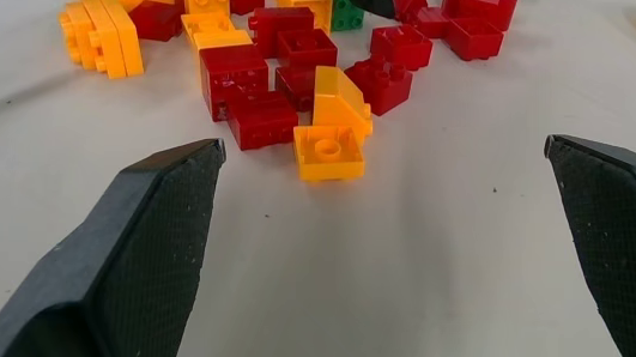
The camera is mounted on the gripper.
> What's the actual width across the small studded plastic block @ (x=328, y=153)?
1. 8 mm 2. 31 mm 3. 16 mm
2
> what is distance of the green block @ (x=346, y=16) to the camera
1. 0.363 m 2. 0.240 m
1
